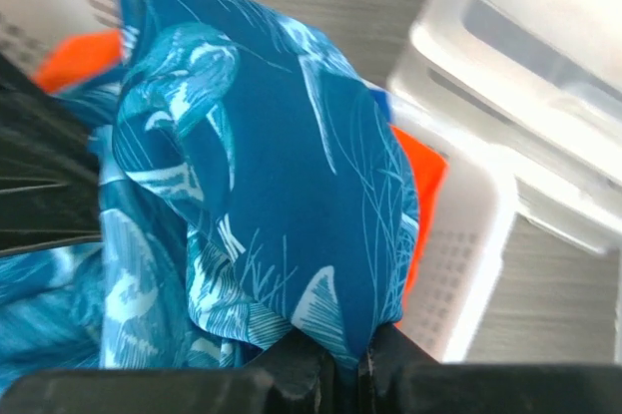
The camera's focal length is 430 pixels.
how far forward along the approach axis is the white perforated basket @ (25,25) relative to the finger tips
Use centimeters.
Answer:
19.1
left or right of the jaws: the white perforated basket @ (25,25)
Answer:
left
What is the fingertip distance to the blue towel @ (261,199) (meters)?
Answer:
0.065
